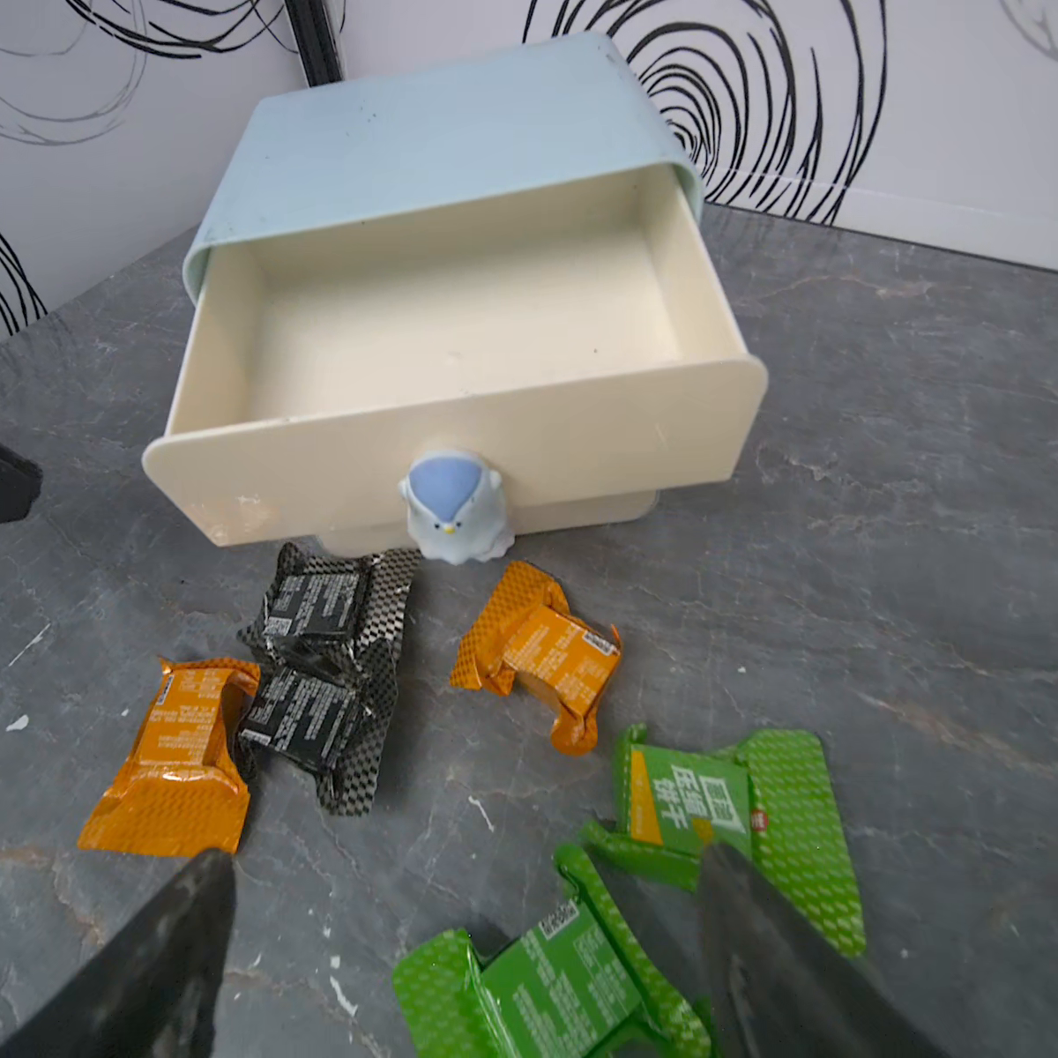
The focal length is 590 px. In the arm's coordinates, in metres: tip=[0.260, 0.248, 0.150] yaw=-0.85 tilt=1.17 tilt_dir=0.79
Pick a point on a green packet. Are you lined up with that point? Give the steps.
Green packet: pixel (554, 990)
Going straight down, the gripper lands at: (535, 964)
Gap right in the picture ≈ 0.005 m
Gap up in the picture ≈ -0.007 m
Picture right, in the arm's axes = (cos(yaw), sin(yaw)) = (cos(-0.85), sin(-0.85)) = (0.660, -0.751)
Picture up, in the arm's axes = (-sin(yaw), cos(yaw)) = (0.751, 0.660)
Move = gap right × picture right + gap up × picture up = 0.005 × (0.660, -0.751) + (-0.007) × (0.751, 0.660) = (-0.002, -0.008) m
New position = tip + move = (0.260, 0.248) + (-0.002, -0.008) = (0.258, 0.240) m
Length of the move = √((-0.002)² + (-0.008)²) = 0.008 m
Lined up (within 0.02 m)? 0.008 < 0.02, so yes
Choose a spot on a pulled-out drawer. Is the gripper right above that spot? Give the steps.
Pulled-out drawer: pixel (464, 439)
Going straight down, the gripper lands at: (535, 964)
Gap right in the picture ≈ -0.003 m
Gap up in the picture ≈ 0.098 m
Picture right, in the arm's axes = (cos(yaw), sin(yaw)) = (cos(-0.85), sin(-0.85)) = (0.660, -0.751)
Picture up, in the arm's axes = (-sin(yaw), cos(yaw)) = (0.751, 0.660)
Move = gap right × picture right + gap up × picture up = -0.003 × (0.660, -0.751) + 0.098 × (0.751, 0.660) = (0.072, 0.067) m
New position = tip + move = (0.260, 0.248) + (0.072, 0.067) = (0.332, 0.315) m
Length of the move = √(0.072² + 0.067²) = 0.098 m
Lined up (within 0.02 m)? 0.098 ≥ 0.02, so no
